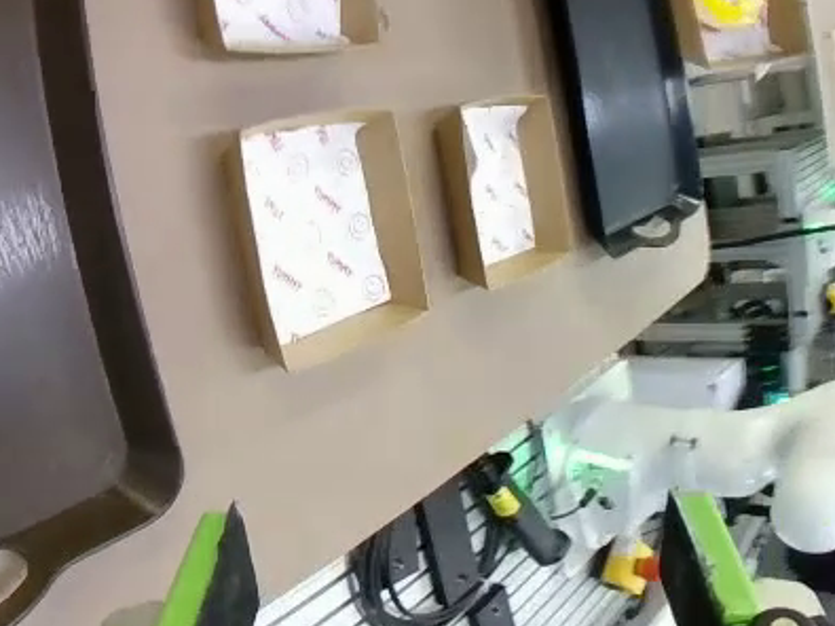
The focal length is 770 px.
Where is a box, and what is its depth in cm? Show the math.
Location: (390, 223)
Edge pixels: (308, 118), (346, 349)
Size in the image = sqrt((346 - 308)**2 + (349 - 118)**2) = 234 px
Real size ~ 15.0 cm
Depth = focal length * real size / size in the image = 770 * 15.0 / 234 = 49.4 cm
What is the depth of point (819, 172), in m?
2.30
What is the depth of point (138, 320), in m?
0.36
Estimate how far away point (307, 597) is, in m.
0.65
